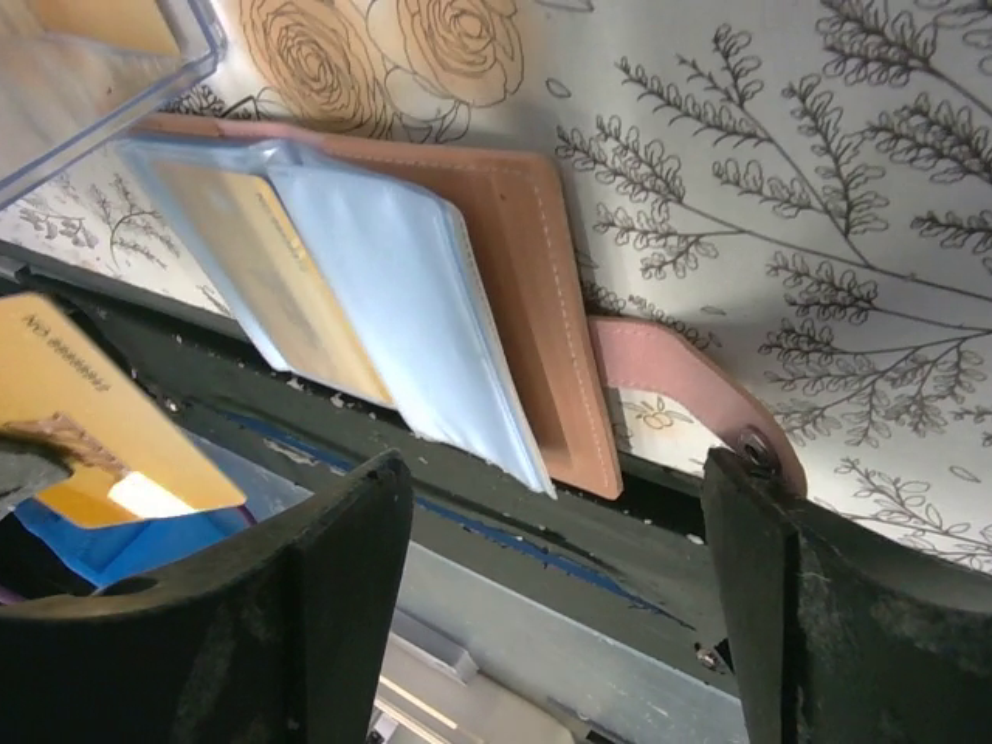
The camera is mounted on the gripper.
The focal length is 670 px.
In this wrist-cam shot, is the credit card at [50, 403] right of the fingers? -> no
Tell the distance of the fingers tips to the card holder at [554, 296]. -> about 0.037 meters
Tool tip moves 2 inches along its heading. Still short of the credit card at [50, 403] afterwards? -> no
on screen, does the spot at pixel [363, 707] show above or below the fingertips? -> below
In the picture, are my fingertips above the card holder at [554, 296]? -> no
